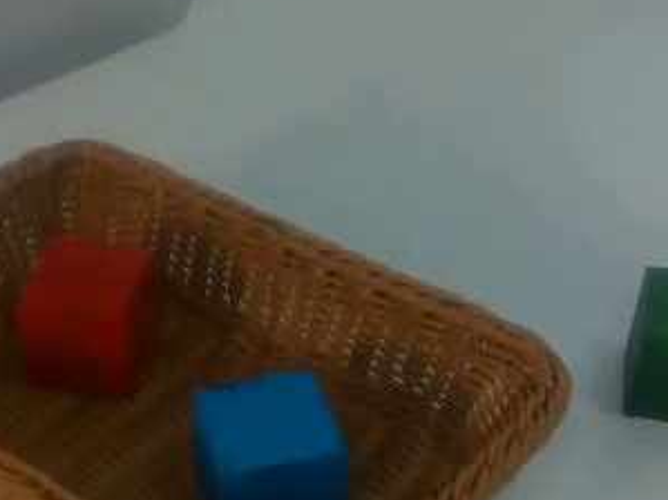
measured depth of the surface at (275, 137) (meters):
0.808
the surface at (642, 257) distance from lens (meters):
0.724
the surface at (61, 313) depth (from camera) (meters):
0.580
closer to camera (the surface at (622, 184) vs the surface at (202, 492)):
surface at (202, 492)
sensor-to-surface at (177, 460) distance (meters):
0.578
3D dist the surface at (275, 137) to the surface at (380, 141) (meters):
0.061
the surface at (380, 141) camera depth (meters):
0.809
